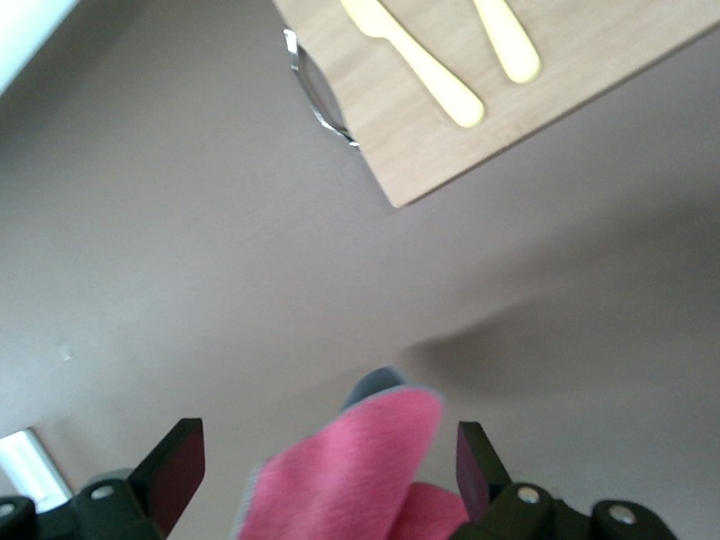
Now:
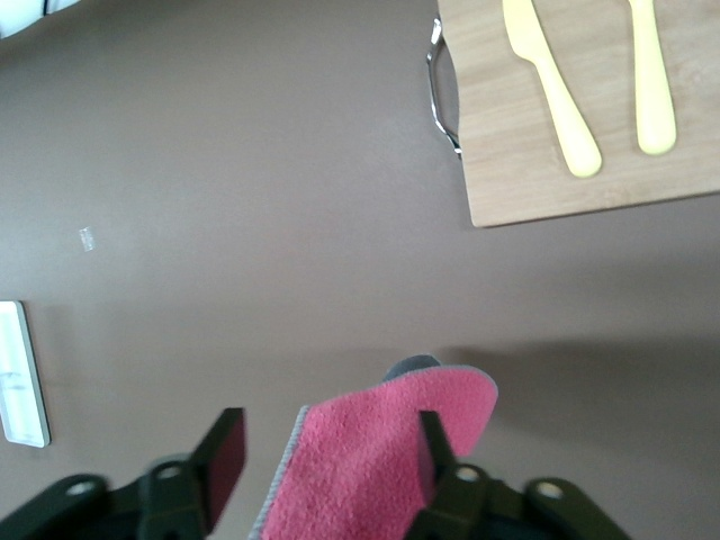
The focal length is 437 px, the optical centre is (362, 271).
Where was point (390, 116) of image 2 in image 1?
[283, 134]
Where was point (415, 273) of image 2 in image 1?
[363, 270]
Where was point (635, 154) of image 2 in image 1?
[510, 88]
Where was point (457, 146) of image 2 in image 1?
[351, 140]
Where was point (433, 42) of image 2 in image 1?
[293, 51]
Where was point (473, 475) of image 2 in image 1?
on the gripper
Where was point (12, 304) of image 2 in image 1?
[22, 433]
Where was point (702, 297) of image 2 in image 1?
[625, 196]
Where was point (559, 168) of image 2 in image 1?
[449, 125]
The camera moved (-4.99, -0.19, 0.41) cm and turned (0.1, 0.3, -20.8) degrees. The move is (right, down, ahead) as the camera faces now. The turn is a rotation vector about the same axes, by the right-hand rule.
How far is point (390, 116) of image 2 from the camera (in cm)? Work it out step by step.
In image 1: (283, 134)
Lens distortion: small
Without the rotation = (283, 134) rotated by (-0.1, -0.3, 20.8) degrees = (334, 115)
Disparity in x = 334 - 390 = -56 px
Pixels from centre = 334 - 362 = -28 px
Depth = (focal length * move right - pixels from centre * move ahead) / disparity = (437 * (-4.99) - (-28) * 0.41) / (-56) = (-2180.63 - (-11.48)) / (-56) = -2169.15 / (-56) = 38.7 cm
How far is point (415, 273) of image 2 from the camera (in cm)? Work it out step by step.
In image 1: (363, 270)
Lens distortion: small
Without the rotation = (363, 270) rotated by (-0.1, -0.3, 20.8) degrees = (361, 271)
Disparity in x = 361 - 415 = -54 px
Pixels from centre = 361 - 362 = -1 px
Depth = (focal length * move right - pixels from centre * move ahead) / disparity = (437 * (-4.99) - (-1) * 0.41) / (-54) = (-2180.63 - (-0.41)) / (-54) = -2180.22 / (-54) = 40.4 cm
